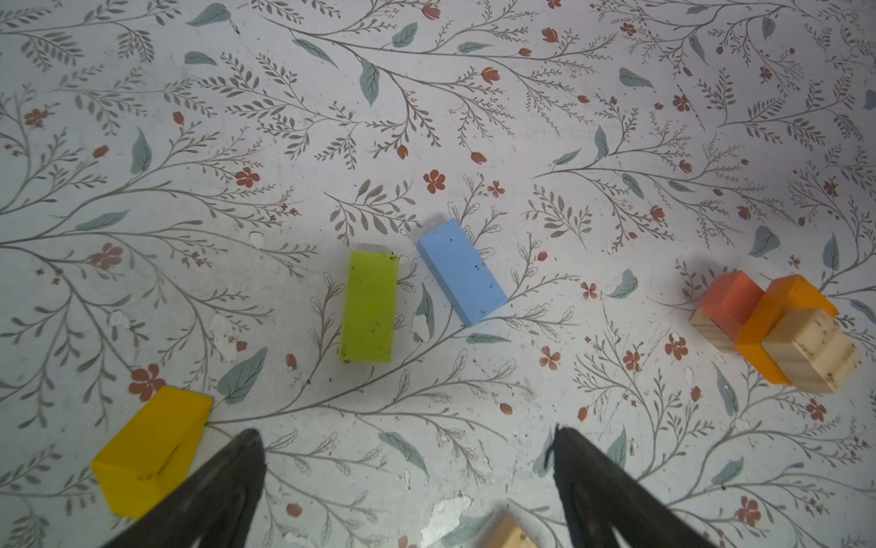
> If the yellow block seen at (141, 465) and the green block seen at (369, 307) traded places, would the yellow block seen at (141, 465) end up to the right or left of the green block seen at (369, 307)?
right
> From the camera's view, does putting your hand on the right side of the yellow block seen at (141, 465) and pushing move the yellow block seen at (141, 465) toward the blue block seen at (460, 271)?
no
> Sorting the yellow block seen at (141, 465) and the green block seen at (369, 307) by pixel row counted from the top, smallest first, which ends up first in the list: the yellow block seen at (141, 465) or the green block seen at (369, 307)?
the green block
